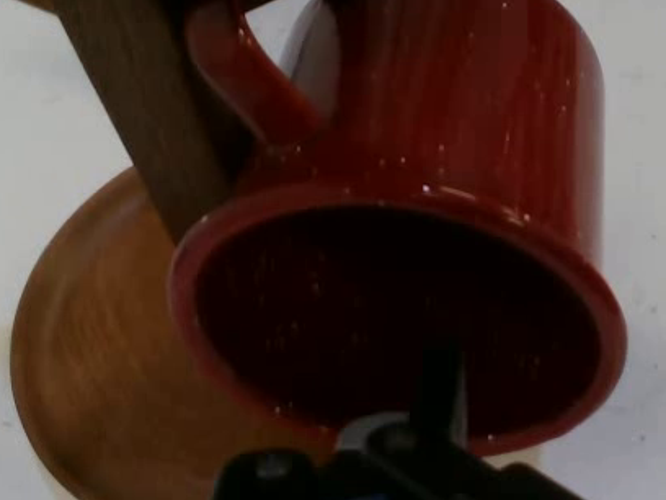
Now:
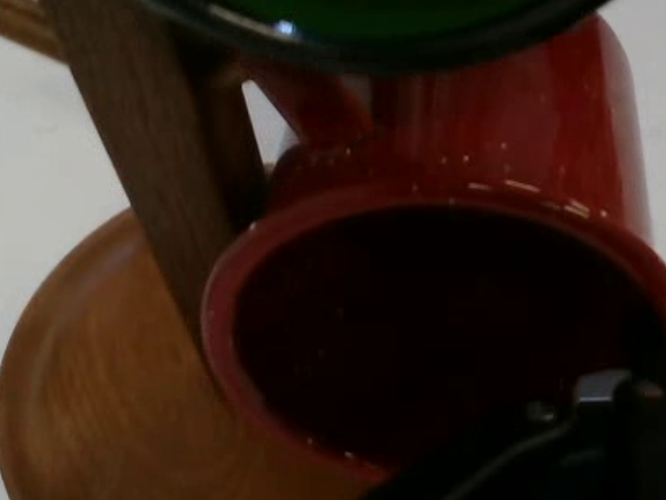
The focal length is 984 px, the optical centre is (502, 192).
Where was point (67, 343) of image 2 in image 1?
[77, 297]
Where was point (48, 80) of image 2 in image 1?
[48, 53]
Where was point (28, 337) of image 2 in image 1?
[40, 292]
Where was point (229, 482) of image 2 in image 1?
[237, 418]
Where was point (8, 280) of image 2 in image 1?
[20, 243]
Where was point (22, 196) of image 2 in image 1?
[28, 164]
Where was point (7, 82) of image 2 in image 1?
[9, 57]
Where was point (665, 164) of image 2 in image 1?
[649, 105]
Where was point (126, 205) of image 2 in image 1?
[129, 168]
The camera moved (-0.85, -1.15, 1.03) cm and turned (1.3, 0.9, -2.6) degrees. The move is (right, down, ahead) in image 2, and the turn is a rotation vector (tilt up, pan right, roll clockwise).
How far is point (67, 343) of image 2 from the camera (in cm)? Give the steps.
In image 1: (77, 297)
Lens distortion: small
Without the rotation = (77, 297) rotated by (-1.3, -0.9, 2.6) degrees = (53, 300)
Shift in y = 300 − 343 = -43 px
Pixels from centre = 300 − 192 = 108 px
Depth = (focal length × move down − pixels from centre × move ahead) ÷ shift = (984 × (-1.15) − 108 × 1.03) ÷ (-43) = (-1131.6 − 111.24) ÷ (-43) = -1242.84 ÷ (-43) = 28.9 cm
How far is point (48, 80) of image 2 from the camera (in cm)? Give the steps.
In image 1: (48, 53)
Lens distortion: small
Without the rotation = (48, 53) rotated by (-1.3, -0.9, 2.6) degrees = (37, 54)
Shift in y = 54 − 80 = -26 px
Pixels from centre = 54 − 192 = -138 px
Depth = (focal length × move down − pixels from centre × move ahead) ÷ shift = (984 × (-1.15) − (-138) × 1.03) ÷ (-26) = (-1131.6 − (-142.14)) ÷ (-26) = -989.46 ÷ (-26) = 38.1 cm
